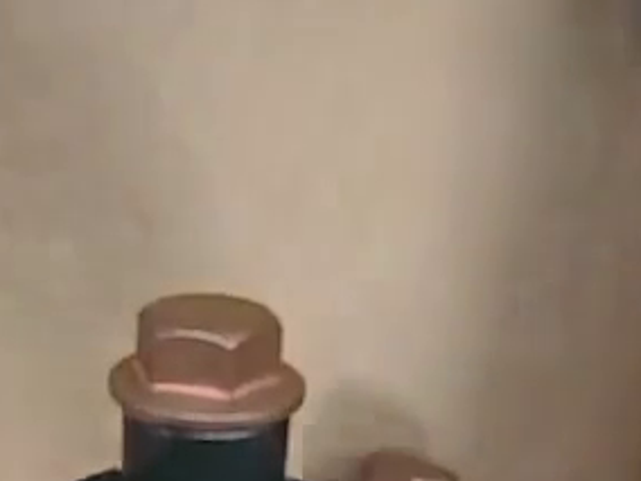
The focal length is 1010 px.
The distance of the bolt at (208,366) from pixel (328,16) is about 8.8 cm.
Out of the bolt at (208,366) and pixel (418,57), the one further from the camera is pixel (418,57).
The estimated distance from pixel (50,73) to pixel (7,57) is 0.8 cm.
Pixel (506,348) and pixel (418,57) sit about 5.2 cm from each other.
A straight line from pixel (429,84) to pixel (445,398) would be 5.3 cm long.
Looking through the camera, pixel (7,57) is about 17.9 cm away.
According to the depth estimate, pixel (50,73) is 17.8 cm from the camera.
